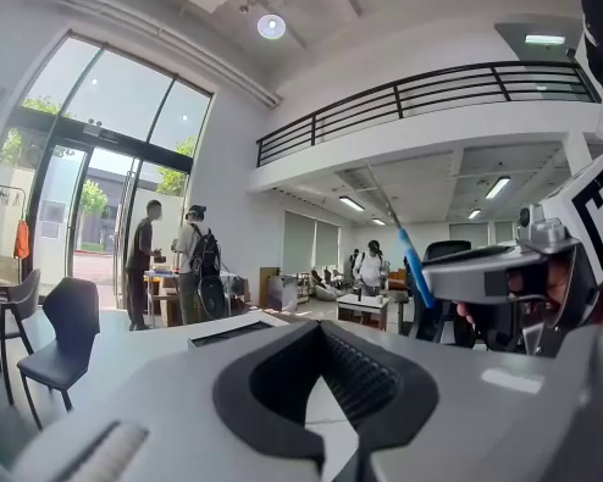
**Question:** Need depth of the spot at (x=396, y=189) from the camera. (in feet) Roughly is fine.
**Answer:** 13 ft.

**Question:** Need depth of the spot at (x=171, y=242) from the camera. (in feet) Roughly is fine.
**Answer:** 10 ft.

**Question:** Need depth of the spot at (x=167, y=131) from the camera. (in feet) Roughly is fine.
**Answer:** 9 ft.

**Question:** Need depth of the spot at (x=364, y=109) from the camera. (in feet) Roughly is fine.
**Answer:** 8 ft.

